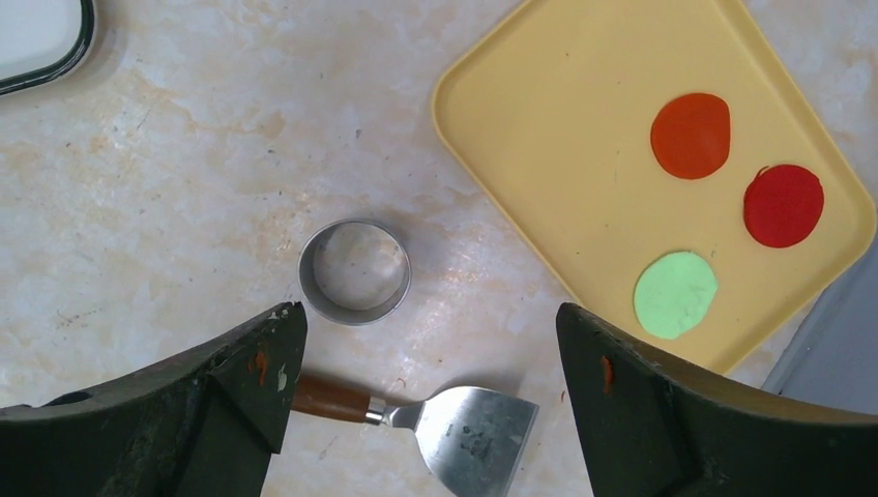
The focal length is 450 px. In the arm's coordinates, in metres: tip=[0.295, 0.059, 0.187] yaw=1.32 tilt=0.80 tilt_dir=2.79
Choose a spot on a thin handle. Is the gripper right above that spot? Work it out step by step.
Thin handle: at (324, 399)
Spot straight below the gripper: (406, 264)
Error right in the picture ≈ -0.055 m
Error up in the picture ≈ -0.094 m
Picture right, in the arm's axes = (cos(yaw), sin(yaw)) = (cos(1.32), sin(1.32)) = (0.248, 0.969)
Picture up, in the arm's axes = (-sin(yaw), cos(yaw)) = (-0.969, 0.248)
Move = error right · picture right + error up · picture up = -0.055 · (0.248, 0.969) + (-0.094) · (-0.969, 0.248) = (0.077, -0.077) m
Target = tip + move = (0.295, 0.059) + (0.077, -0.077) = (0.372, -0.018) m
Length of the move = √(0.077² + (-0.077)²) = 0.109 m
Lined up (within 0.02 m)? 0.109 ≥ 0.02, so no
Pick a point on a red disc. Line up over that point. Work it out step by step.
Red disc: at (785, 191)
Spot straight below the gripper: (406, 264)
Error right in the picture ≈ 0.291 m
Error up in the picture ≈ 0.054 m
Picture right, in the arm's axes = (cos(yaw), sin(yaw)) = (cos(1.32), sin(1.32)) = (0.248, 0.969)
Picture up, in the arm's axes = (-sin(yaw), cos(yaw)) = (-0.969, 0.248)
Move = error right · picture right + error up · picture up = 0.291 · (0.248, 0.969) + 0.054 · (-0.969, 0.248) = (0.020, 0.295) m
Target = tip + move = (0.295, 0.059) + (0.020, 0.295) = (0.315, 0.354) m
Length of the move = √(0.020² + 0.295²) = 0.296 m
Lined up already (within 0.02 m)? 0.296 ≥ 0.02, so no
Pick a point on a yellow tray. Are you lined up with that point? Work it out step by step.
Yellow tray: at (550, 98)
Spot straight below the gripper: (406, 264)
Error right in the picture ≈ 0.102 m
Error up in the picture ≈ 0.116 m
Picture right, in the arm's axes = (cos(yaw), sin(yaw)) = (cos(1.32), sin(1.32)) = (0.248, 0.969)
Picture up, in the arm's axes = (-sin(yaw), cos(yaw)) = (-0.969, 0.248)
Move = error right · picture right + error up · picture up = 0.102 · (0.248, 0.969) + 0.116 · (-0.969, 0.248) = (-0.087, 0.128) m
Target = tip + move = (0.295, 0.059) + (-0.087, 0.128) = (0.208, 0.187) m
Length of the move = √((-0.087)² + 0.128²) = 0.155 m
Lined up (within 0.02 m)? 0.155 ≥ 0.02, so no
